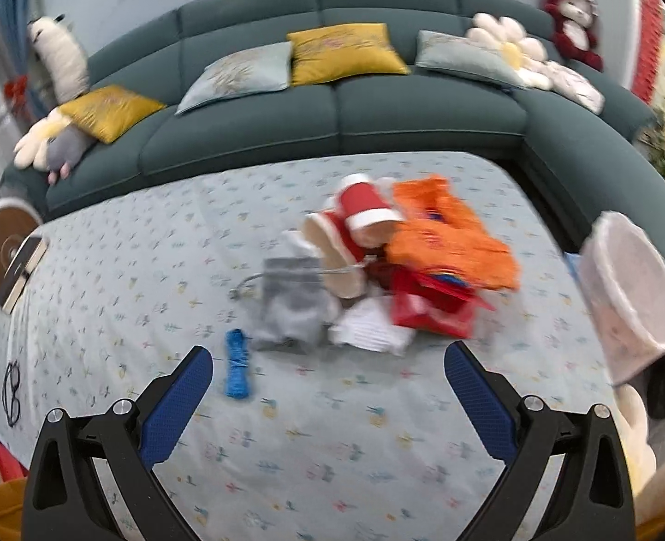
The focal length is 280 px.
**Of the two, the point at (452,209) and the point at (385,308), which is closest to the camera?**
point at (385,308)

**Need to know the nearer one: the point at (542,216) or the point at (427,351).**
point at (427,351)

**What is the depth value of the point at (202,133) (inches)? A rough figure will do.**
30

